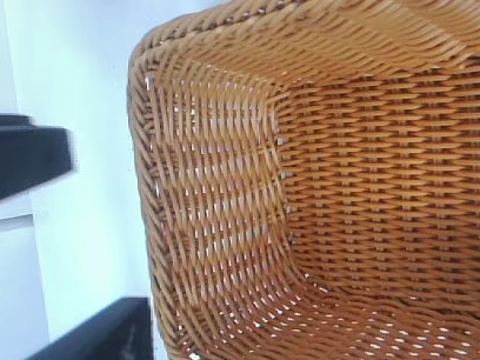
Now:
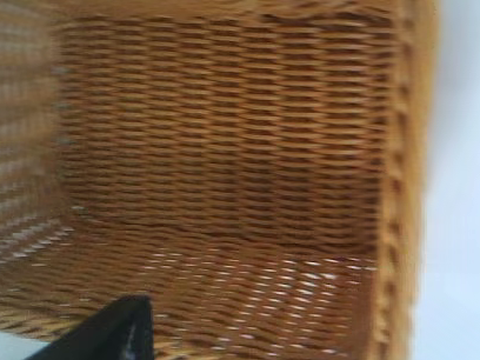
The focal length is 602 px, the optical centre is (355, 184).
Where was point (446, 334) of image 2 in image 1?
out of view
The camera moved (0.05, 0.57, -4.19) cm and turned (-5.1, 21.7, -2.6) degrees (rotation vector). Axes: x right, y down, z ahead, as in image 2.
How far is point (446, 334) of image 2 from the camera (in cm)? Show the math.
In image 1: out of view, so can't triangulate
Depth ≈ 31.1 cm
